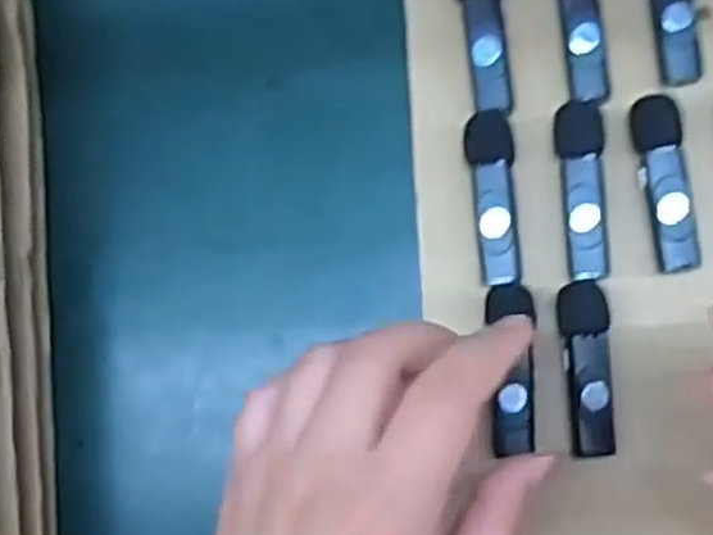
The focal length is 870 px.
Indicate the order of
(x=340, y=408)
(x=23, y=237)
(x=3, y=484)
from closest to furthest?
(x=340, y=408)
(x=3, y=484)
(x=23, y=237)

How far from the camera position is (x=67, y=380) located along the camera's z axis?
365 mm

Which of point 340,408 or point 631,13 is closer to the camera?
point 340,408

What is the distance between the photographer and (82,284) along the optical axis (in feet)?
1.201

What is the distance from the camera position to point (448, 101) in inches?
13.73

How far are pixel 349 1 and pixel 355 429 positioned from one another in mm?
205

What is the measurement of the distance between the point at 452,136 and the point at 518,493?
0.149m

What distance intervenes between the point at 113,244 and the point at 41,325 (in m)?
0.044

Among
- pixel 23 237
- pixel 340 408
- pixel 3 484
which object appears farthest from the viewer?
pixel 23 237

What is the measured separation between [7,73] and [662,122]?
9.78 inches

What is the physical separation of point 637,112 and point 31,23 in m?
0.248

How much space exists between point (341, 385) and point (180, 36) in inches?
7.47

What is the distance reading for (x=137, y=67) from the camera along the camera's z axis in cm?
37.3

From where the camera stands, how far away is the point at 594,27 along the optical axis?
1.088ft

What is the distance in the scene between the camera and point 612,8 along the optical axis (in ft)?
1.119

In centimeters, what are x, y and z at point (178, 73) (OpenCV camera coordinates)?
(-7.2, -7.8, 37.2)

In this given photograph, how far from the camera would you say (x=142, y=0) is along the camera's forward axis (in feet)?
1.238

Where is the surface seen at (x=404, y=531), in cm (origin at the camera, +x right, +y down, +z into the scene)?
(1.3, 7.0, 22.6)

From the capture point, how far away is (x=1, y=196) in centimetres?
33.4

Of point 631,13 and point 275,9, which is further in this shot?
point 275,9

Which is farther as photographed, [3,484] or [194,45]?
[194,45]

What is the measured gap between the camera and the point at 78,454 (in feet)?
1.182

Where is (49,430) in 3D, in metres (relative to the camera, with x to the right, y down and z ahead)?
(-0.123, 0.066, 0.351)
